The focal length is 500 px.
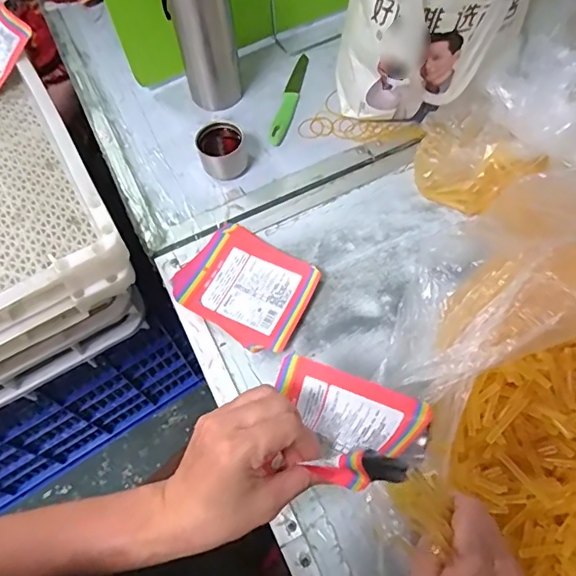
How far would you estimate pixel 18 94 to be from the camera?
0.704 metres

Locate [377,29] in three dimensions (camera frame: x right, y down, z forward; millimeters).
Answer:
(100, -289, 557)

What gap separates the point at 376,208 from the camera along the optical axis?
636 millimetres

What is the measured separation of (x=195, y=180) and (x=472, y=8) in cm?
37.6

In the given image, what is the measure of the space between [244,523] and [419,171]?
0.470 m

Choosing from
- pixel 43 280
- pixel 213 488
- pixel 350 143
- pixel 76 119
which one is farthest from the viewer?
pixel 76 119

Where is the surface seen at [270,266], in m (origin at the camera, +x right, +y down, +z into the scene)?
(-0.021, -0.025, 0.592)

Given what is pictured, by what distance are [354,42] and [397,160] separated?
158 mm

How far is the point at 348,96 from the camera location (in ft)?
2.257

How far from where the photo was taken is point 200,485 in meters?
0.331

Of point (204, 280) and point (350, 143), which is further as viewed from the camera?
point (350, 143)

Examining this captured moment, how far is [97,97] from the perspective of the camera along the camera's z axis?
2.426 feet

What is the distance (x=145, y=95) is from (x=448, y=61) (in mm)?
429

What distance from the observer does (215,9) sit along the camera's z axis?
608 millimetres

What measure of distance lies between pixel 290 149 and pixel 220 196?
120 mm

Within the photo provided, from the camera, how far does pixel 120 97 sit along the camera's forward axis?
737 millimetres

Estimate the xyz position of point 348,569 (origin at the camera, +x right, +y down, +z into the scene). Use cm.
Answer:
(5.5, 25.7, 45.5)

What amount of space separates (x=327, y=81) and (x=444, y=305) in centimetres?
40.9

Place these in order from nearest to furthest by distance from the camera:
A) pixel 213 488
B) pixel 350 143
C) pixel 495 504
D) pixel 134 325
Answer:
pixel 213 488, pixel 495 504, pixel 350 143, pixel 134 325

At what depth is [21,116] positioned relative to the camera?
2.262ft

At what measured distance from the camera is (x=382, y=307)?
1.889 ft

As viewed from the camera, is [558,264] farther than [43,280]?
No

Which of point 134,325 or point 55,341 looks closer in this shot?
point 55,341
